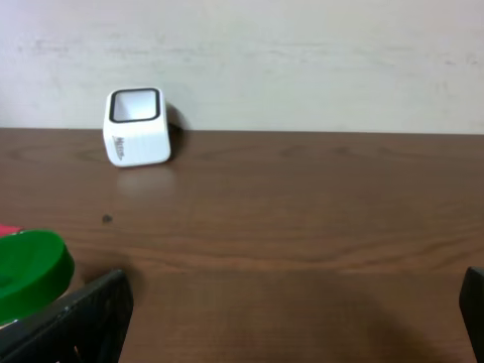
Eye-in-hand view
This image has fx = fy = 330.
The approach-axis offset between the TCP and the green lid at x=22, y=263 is 10 cm.
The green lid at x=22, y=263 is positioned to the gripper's left.
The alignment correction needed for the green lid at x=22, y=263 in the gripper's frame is 18 cm left and 7 cm down.
